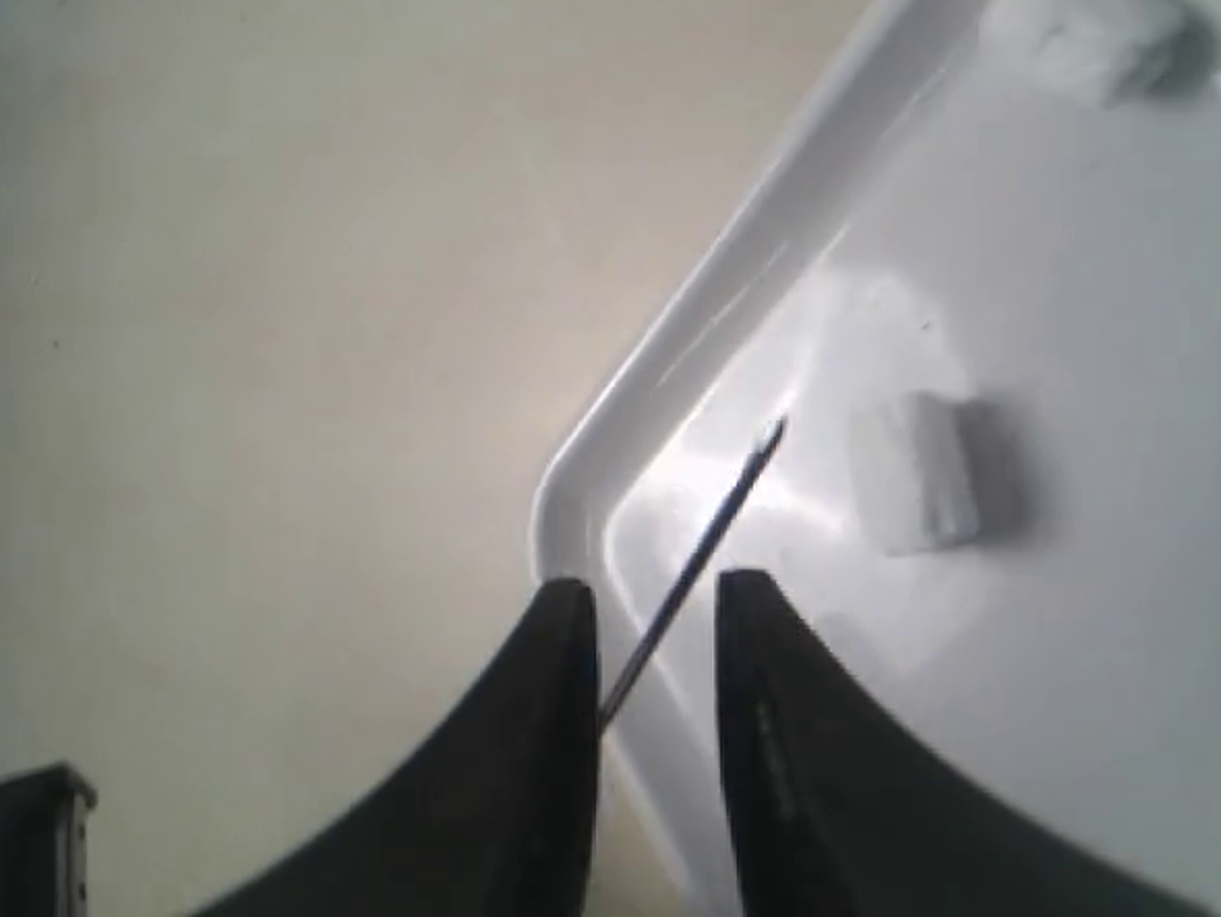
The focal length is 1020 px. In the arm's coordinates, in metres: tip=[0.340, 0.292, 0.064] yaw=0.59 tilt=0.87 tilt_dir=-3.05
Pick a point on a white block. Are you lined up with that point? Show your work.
White block: at (907, 452)
Where the gripper would land if it went straight down: (990, 583)
Error right in the picture ≈ -0.009 m
Error up in the picture ≈ 0.023 m
Picture right, in the arm's axes = (cos(yaw), sin(yaw)) = (cos(0.59), sin(0.59)) = (0.831, 0.556)
Picture up, in the arm's axes = (-sin(yaw), cos(yaw)) = (-0.556, 0.831)
Move = error right × picture right + error up × picture up = -0.009 × (0.831, 0.556) + 0.023 × (-0.556, 0.831) = (-0.020, 0.014) m
New position = tip + move = (0.340, 0.292) + (-0.020, 0.014) = (0.320, 0.306) m
Distance to move = √((-0.020)² + 0.014²) = 0.024 m
Lined up (within 0.02 m)? 0.024 ≥ 0.02, so no
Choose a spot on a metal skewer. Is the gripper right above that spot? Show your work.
Metal skewer: at (760, 456)
Where the gripper would land if it went straight down: (990, 583)
Error right in the picture ≈ -0.052 m
Error up in the picture ≈ 0.019 m
Picture right, in the arm's axes = (cos(yaw), sin(yaw)) = (cos(0.59), sin(0.59)) = (0.831, 0.556)
Picture up, in the arm's axes = (-sin(yaw), cos(yaw)) = (-0.556, 0.831)
Move = error right × picture right + error up × picture up = -0.052 × (0.831, 0.556) + 0.019 × (-0.556, 0.831) = (-0.054, -0.013) m
New position = tip + move = (0.340, 0.292) + (-0.054, -0.013) = (0.286, 0.279) m
Distance to move = √((-0.054)² + (-0.013)²) = 0.056 m
Lined up (within 0.02 m)? 0.056 ≥ 0.02, so no
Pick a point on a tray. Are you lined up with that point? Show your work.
Tray: at (1087, 274)
Where the gripper would land if it went straight down: (990, 583)
Error right in the picture ≈ 0.015 m
Error up in the picture ≈ 0.053 m
Picture right, in the arm's axes = (cos(yaw), sin(yaw)) = (cos(0.59), sin(0.59)) = (0.831, 0.556)
Picture up, in the arm's axes = (-sin(yaw), cos(yaw)) = (-0.556, 0.831)
Move = error right × picture right + error up × picture up = 0.015 × (0.831, 0.556) + 0.053 × (-0.556, 0.831) = (-0.017, 0.052) m
New position = tip + move = (0.340, 0.292) + (-0.017, 0.052) = (0.323, 0.344) m
Distance to move = √((-0.017)² + 0.052²) = 0.055 m
Lined up (within 0.02 m)? 0.055 ≥ 0.02, so no
